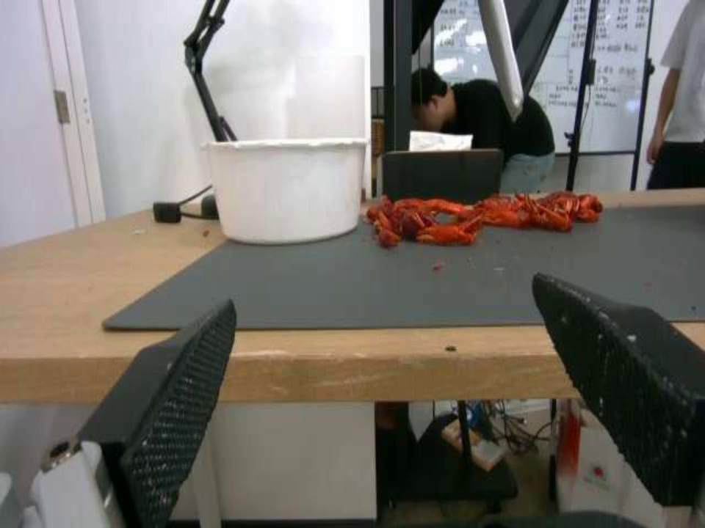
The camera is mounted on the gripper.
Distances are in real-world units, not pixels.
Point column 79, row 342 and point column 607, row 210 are 70.4 centimeters apart.
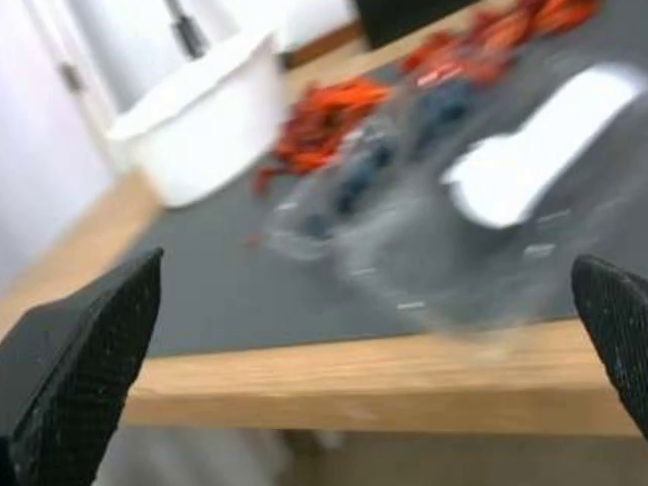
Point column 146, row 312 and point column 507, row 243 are 21.3 centimeters apart.
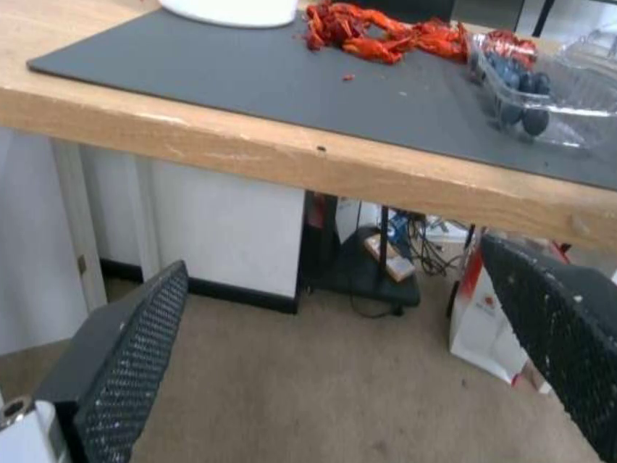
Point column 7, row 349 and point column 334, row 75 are 117.5 centimeters apart.
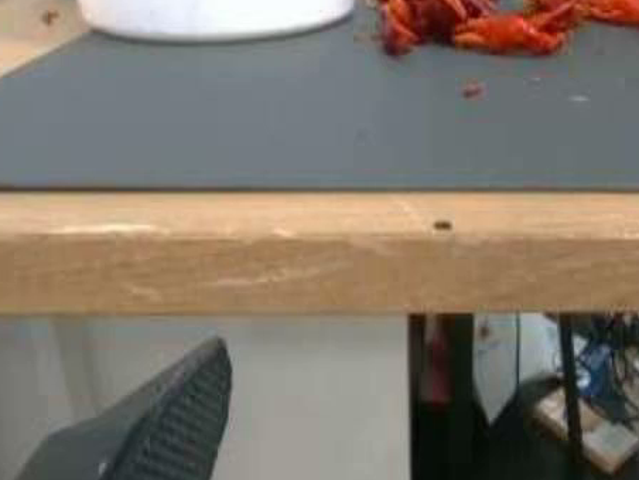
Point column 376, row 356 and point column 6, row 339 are 50.8 centimeters apart.
